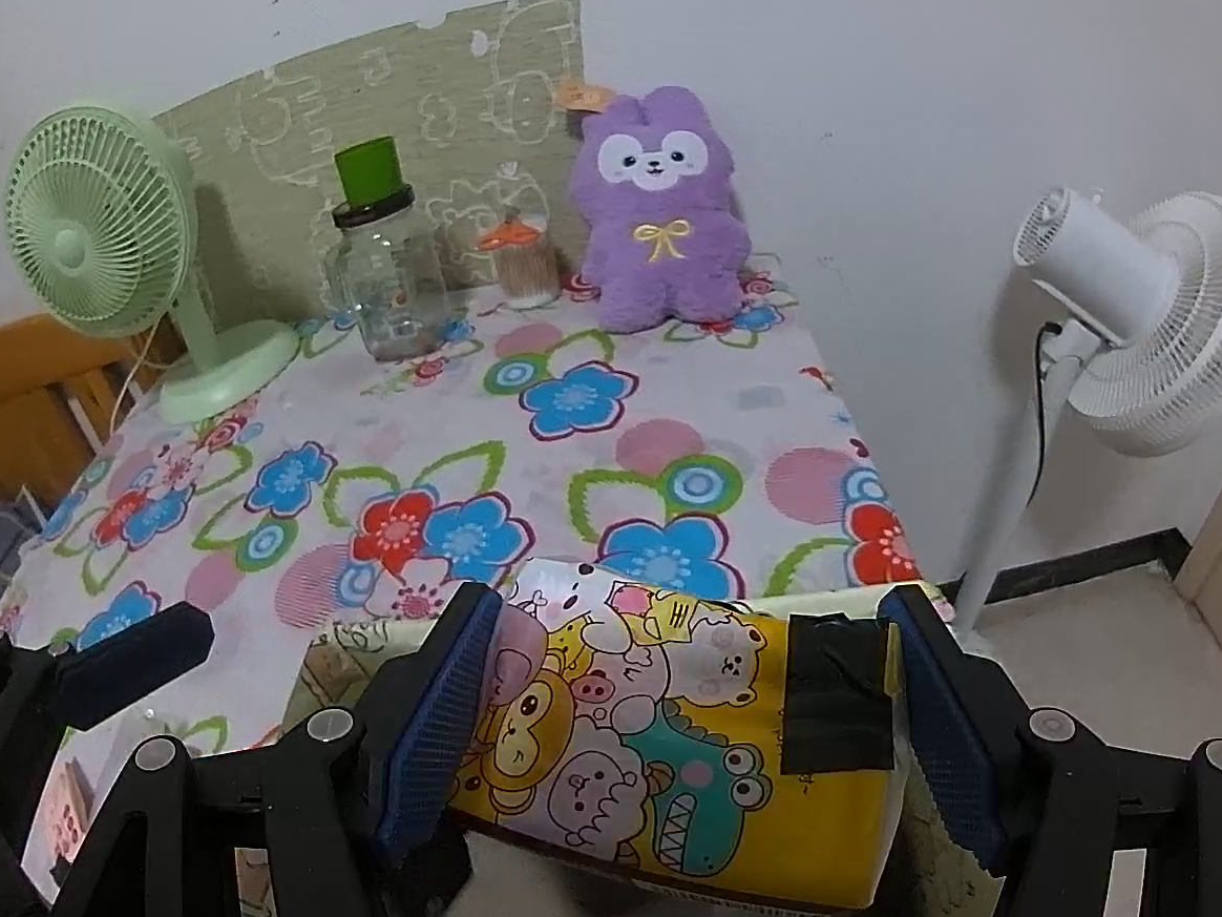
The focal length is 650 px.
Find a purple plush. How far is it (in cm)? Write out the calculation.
Location: (652, 170)
Endpoints: (585, 217), (731, 198)
Span in pixels = sqrt((731 - 585)^2 + (217 - 198)^2) = 147 px
True span: about 12.0 cm
Distance = focal length * true span / span in pixels = 650 * 12.0 / 147 = 53.1 cm
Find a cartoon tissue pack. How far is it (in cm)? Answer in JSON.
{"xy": [640, 729], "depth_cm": 9.1}
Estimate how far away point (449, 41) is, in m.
0.488
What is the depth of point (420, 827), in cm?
6.8
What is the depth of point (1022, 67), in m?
0.534
